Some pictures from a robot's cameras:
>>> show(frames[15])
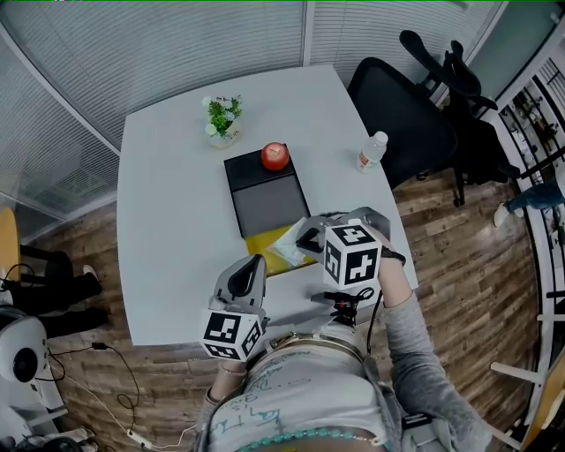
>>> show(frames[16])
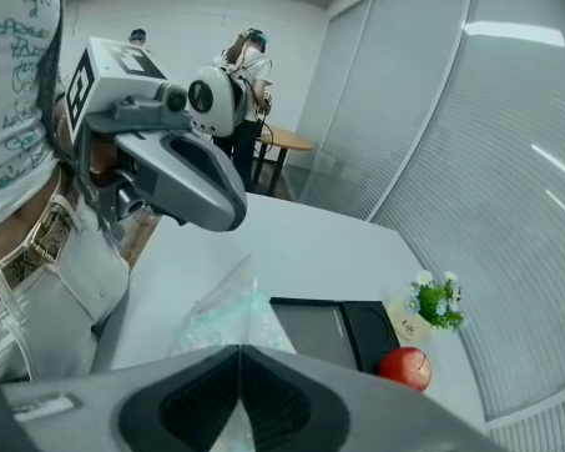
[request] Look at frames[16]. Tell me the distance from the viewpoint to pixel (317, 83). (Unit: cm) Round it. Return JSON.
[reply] {"estimate_cm": 228}
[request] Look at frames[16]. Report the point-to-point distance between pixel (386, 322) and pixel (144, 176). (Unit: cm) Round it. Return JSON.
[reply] {"estimate_cm": 44}
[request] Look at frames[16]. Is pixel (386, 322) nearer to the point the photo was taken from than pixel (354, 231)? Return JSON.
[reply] {"estimate": true}
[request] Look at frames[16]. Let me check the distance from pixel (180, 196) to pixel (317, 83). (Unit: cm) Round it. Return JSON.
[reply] {"estimate_cm": 293}
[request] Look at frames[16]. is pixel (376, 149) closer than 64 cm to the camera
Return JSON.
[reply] {"estimate": false}
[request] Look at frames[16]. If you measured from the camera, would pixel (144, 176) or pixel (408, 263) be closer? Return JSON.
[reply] {"estimate": "pixel (144, 176)"}
